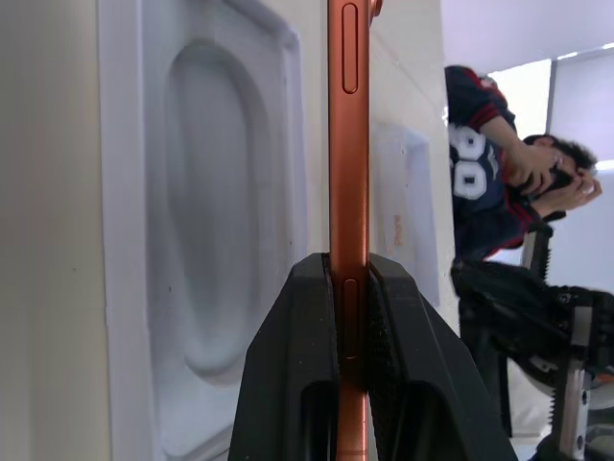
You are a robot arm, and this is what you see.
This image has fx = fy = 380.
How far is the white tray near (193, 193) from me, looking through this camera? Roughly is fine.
About 6 inches from the camera.

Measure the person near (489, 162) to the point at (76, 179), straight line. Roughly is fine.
Straight line: 43 inches.

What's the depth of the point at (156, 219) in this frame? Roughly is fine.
5 inches, roughly.

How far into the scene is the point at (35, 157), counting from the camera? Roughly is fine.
Around 4 inches.

